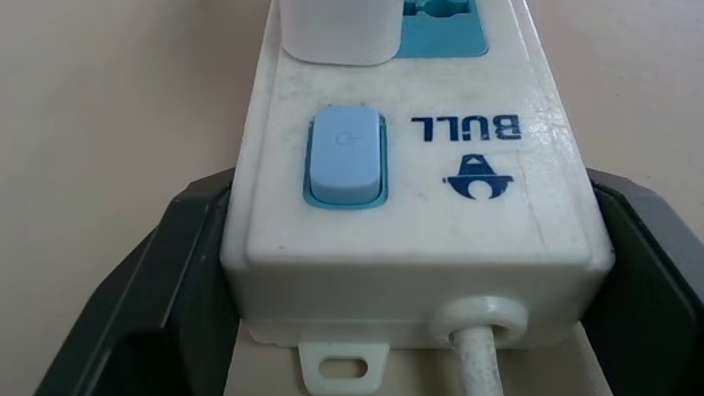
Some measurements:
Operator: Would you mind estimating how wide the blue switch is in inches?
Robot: about 0.4 in
